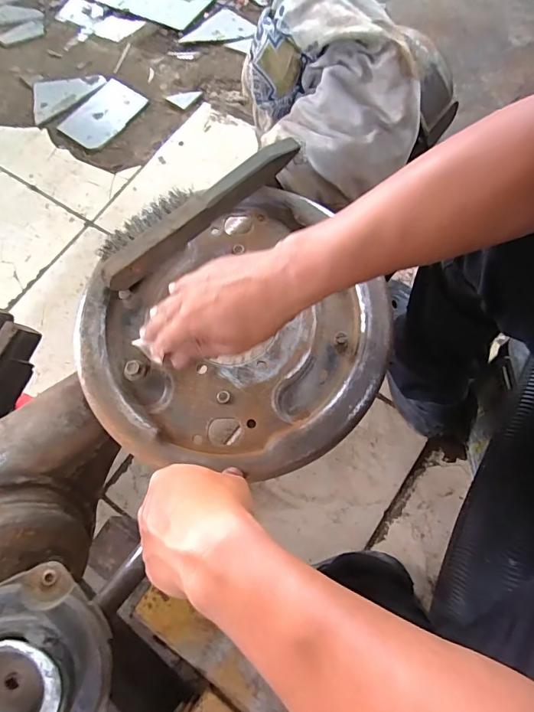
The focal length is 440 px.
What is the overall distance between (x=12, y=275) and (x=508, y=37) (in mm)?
1155

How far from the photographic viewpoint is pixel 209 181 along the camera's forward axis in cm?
94.9

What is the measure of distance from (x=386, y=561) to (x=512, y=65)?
101.4cm

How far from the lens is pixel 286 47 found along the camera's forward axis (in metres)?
0.47

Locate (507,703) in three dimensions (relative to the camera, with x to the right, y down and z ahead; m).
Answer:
(0.103, 0.149, 0.189)

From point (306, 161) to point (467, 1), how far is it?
33.55 inches

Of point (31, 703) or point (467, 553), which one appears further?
point (467, 553)

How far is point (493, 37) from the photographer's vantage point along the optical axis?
3.110 ft

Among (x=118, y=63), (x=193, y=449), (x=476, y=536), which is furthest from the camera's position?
(x=118, y=63)

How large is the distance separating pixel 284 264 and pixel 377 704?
252mm

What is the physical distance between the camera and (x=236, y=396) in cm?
41.1

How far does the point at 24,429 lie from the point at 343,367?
301 mm

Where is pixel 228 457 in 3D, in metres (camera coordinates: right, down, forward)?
(-0.034, 0.089, 0.389)

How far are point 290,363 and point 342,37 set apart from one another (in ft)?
1.08

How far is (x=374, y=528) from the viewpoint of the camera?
0.68 m

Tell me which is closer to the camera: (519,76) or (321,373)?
(321,373)

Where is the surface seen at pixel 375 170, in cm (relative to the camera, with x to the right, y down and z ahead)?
(11.9, -20.5, 48.6)

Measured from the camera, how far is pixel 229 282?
1.076 feet

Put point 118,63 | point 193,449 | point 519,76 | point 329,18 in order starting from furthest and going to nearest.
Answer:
point 118,63 → point 519,76 → point 329,18 → point 193,449

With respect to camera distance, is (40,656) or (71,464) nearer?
(40,656)

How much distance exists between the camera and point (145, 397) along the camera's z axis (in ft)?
1.37

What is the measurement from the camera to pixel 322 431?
387 millimetres

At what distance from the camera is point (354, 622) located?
0.709ft
